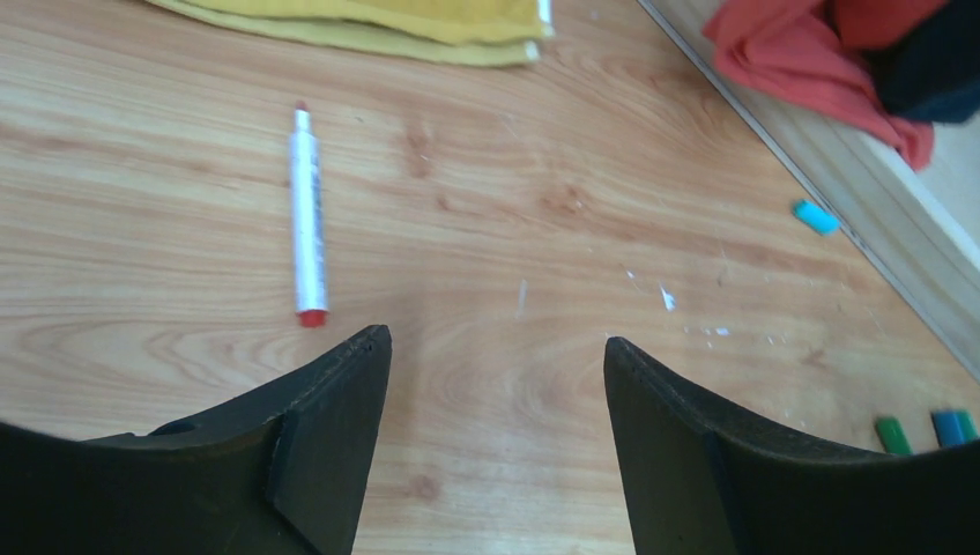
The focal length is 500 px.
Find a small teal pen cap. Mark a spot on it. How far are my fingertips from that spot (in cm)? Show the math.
Where the fingertips would meet: pixel (496, 345), depth ≈ 14.9 cm
Small teal pen cap: pixel (815, 216), depth ≈ 33.9 cm
Ahead = object depth - fingertip depth = 33.9 - 14.9 = 19.0 cm
Right of the fingertips ≈ 21.8 cm
Down from the fingertips ≈ -6.4 cm
Straight-line distance = sqrt(ahead^2 + right^2 + down^2) = sqrt(19.0^2 + 21.8^2 + (-6.4)^2) = 29.6 cm
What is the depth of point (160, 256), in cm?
21.6
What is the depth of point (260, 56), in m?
0.25
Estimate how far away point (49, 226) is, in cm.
20.5
